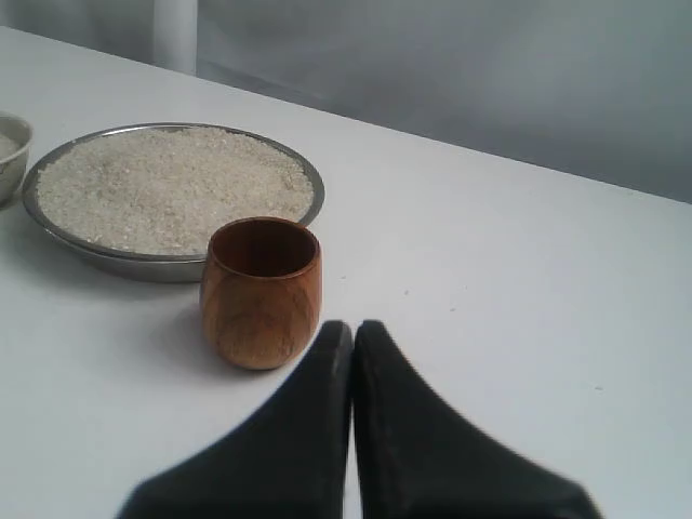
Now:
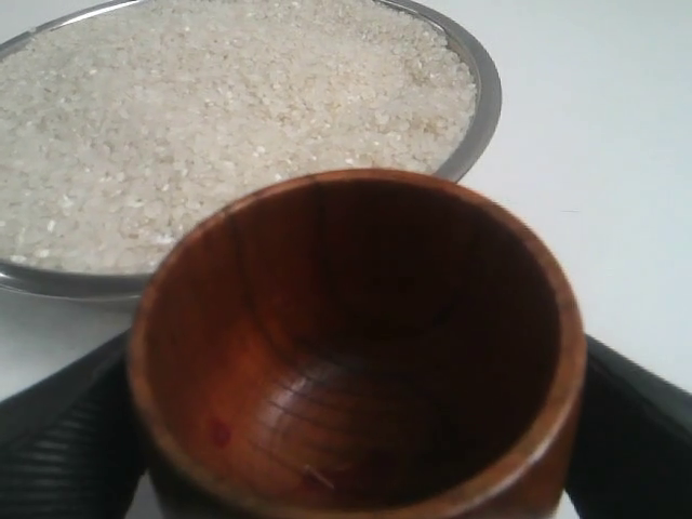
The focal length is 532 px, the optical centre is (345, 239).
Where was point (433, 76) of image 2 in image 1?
[295, 186]
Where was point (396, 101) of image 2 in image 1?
[277, 196]
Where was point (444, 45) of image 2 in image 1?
[302, 172]
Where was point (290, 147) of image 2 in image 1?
[227, 213]
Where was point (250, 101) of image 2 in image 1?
[206, 190]
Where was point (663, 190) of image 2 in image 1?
[395, 245]
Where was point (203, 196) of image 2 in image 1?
[191, 229]
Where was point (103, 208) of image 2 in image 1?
[146, 232]
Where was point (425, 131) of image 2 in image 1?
[289, 210]
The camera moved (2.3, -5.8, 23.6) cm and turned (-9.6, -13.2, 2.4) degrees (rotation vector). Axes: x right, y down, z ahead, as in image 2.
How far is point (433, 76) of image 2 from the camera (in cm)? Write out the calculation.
Match in image 1: (295, 186)
Lens distortion: small
Without the rotation = (295, 186) rotated by (9.6, 13.2, -2.4) degrees = (415, 92)
Shift in x = 415 - 433 = -18 px
Pixels from centre = 415 - 345 = 70 px
Depth = (focal length × move right - pixels from centre × move ahead) / shift = (532 × 2.3 - 70 × 23.6) / (-18) = (1223.6 - 1652) / (-18) = -428.4 / (-18) = 23.8 cm
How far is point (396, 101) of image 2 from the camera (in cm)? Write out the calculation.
Match in image 1: (277, 196)
Lens distortion: small
Without the rotation = (277, 196) rotated by (9.6, 13.2, -2.4) degrees = (396, 104)
Shift in y = 104 - 101 = 3 px, too small to triangulate
Depth by eye ≈ 21.8 cm
